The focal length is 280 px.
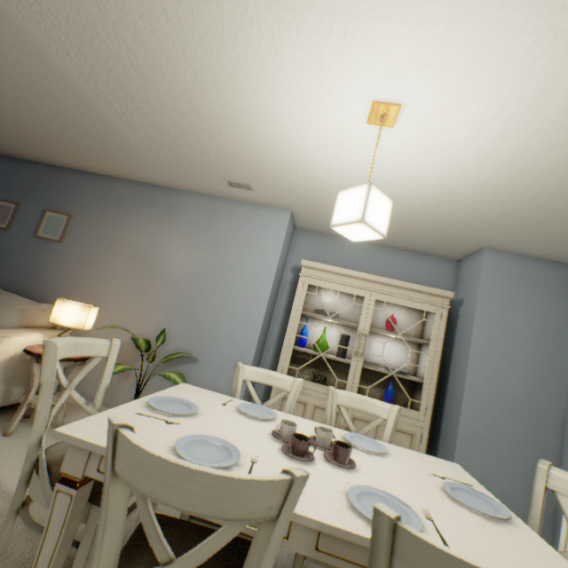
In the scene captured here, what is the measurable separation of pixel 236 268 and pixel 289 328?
2.76ft

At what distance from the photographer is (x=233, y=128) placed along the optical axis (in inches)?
76.5

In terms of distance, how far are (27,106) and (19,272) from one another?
1850 millimetres

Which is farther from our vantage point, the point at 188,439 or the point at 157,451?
the point at 188,439

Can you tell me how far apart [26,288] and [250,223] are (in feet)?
8.66

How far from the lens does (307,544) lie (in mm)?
836

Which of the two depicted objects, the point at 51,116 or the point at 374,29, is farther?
the point at 51,116

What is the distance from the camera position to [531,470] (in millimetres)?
2404

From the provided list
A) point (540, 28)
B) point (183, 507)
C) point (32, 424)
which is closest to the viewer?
point (183, 507)

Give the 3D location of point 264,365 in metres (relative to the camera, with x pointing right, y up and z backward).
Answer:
(-0.22, -0.94, -3.29)

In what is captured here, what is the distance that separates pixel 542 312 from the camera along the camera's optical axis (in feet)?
8.58

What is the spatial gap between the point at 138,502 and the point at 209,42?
1.80 metres

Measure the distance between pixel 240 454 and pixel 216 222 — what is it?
2.49m

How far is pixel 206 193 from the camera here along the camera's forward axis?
10.4 feet

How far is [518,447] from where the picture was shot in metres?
2.44

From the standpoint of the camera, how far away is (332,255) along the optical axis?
344cm

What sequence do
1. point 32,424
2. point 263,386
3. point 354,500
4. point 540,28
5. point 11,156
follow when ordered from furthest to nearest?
point 11,156
point 263,386
point 32,424
point 540,28
point 354,500

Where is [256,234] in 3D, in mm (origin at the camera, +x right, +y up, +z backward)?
(-289, 526, -3033)

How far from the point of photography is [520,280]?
269cm

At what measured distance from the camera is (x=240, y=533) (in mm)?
1354

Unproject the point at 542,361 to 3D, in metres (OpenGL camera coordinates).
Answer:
(2.32, -0.70, -2.54)

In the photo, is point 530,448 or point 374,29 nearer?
point 374,29

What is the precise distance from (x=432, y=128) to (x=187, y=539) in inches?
84.1
